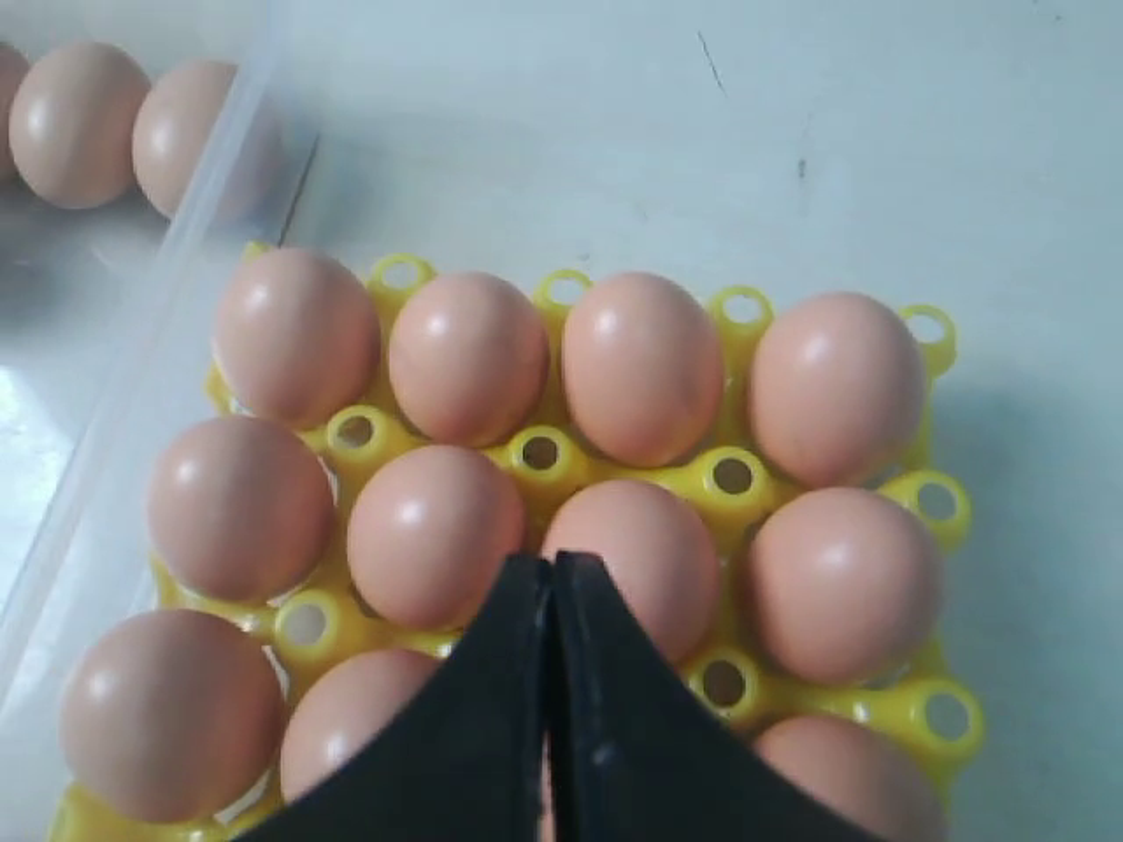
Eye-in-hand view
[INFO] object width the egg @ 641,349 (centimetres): 3.9
